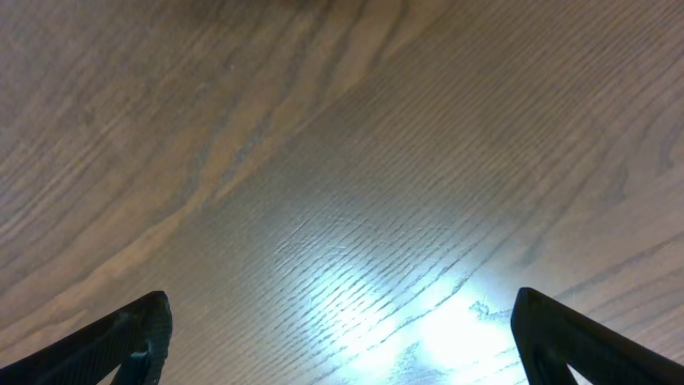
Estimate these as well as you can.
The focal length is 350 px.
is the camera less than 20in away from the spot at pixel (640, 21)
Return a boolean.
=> true
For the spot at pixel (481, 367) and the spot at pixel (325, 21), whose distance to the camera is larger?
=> I think the spot at pixel (481, 367).
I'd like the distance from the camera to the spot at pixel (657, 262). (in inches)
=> 9.9in.
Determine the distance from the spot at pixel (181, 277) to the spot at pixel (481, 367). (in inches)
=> My estimate is 9.7in.
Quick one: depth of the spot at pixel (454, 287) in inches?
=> Around 10.3in.
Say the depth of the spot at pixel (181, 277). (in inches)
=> Close to 10.5in.
